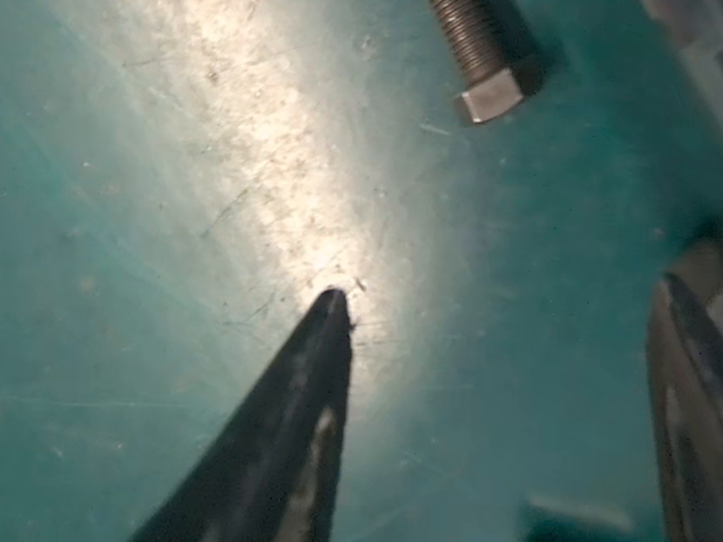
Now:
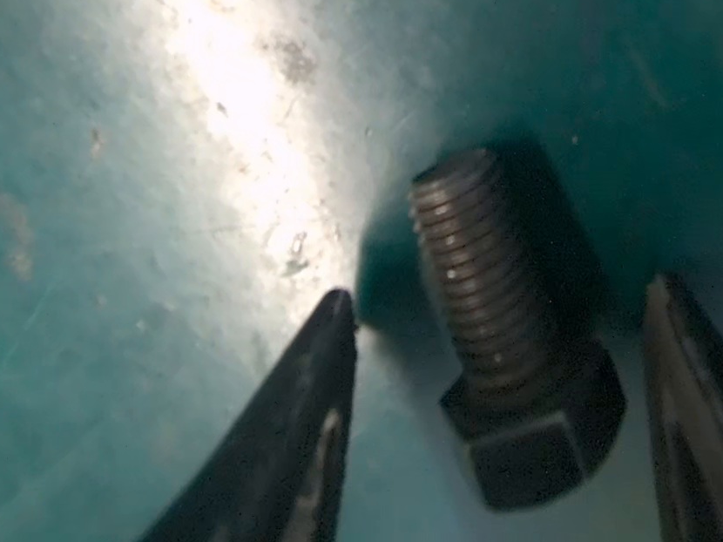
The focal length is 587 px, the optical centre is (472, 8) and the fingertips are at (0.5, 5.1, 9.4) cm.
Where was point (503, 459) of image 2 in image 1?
[482, 97]
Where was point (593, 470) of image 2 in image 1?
[526, 95]
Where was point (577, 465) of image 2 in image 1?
[519, 91]
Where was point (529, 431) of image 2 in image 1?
[492, 82]
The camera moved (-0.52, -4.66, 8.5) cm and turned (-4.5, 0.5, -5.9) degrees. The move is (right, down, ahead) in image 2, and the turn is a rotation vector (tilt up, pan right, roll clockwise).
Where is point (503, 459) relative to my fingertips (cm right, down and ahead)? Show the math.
Match in image 1: (482, 97)
Lens distortion: small
Without the rotation = (482, 97) rotated by (4.5, -0.5, 5.9) degrees = (470, 51)
Parallax in y = 51 − 459 = -408 px
Pixels from centre = 51 − 8 = 43 px
Depth = (focal length × move down − pixels from centre × move ahead) ÷ parallax = (587 × (-4.66) − 43 × 8.5) ÷ (-408) = (-2735.42 − 365.5) ÷ (-408) = -3100.92 ÷ (-408) = 7.6 cm
Right of the camera ≈ 0.4 cm
Down from the camera ≈ 5.5 cm
From the fingertips = (right, down, depth) − fingertips = (0.4, 5.5, 7.6) − (0.5, 5.1, 9.4) = (-0.1, 0.4, -1.8) cm
Between the fingers? yes
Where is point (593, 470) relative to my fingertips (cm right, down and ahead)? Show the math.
Match in image 1: (526, 95)
Lens distortion: small
Without the rotation = (526, 95) rotated by (4.5, -0.5, 5.9) degrees = (514, 53)
Parallax in y = 53 − 470 = -417 px
Pixels from centre = 53 − 8 = 45 px
Depth = (focal length × move down − pixels from centre × move ahead) ÷ parallax = (587 × (-4.66) − 45 × 8.5) ÷ (-417) = (-2735.42 − 382.5) ÷ (-417) = -3117.92 ÷ (-417) = 7.5 cm
Right of the camera ≈ 1.5 cm
Down from the camera ≈ 5.5 cm
From the fingertips = (right, down, depth) − fingertips = (1.5, 5.5, 7.5) − (0.5, 5.1, 9.4) = (1.0, 0.4, -1.9) cm
Between the fingers? yes
